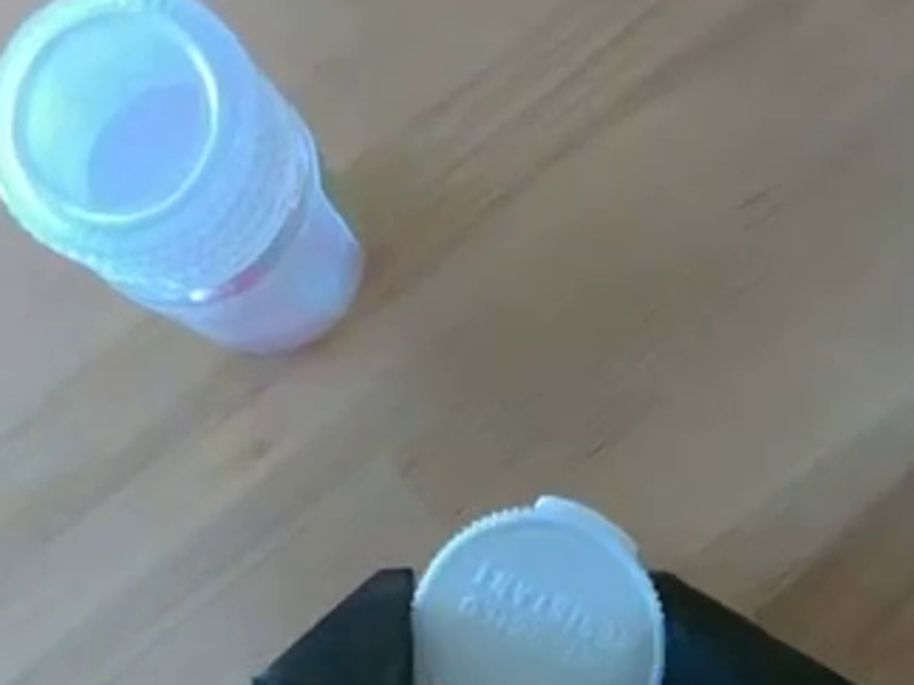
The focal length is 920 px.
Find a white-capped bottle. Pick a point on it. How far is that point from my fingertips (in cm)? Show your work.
Where the fingertips would meet: at (541, 618), depth ≈ 11.0 cm
White-capped bottle: at (151, 154), depth ≈ 10.5 cm
Forward = object depth - fingertip depth = 10.5 - 11.0 = -0.5 cm
Right of the fingertips ≈ -4.5 cm
Down from the fingertips ≈ -5.4 cm
Total distance = √(forward² + right² + down²) = √((-0.5)² + (-4.5)² + (-5.4)²) = 7.0 cm
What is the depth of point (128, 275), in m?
0.111
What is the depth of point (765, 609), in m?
0.147
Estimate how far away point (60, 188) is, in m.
0.104
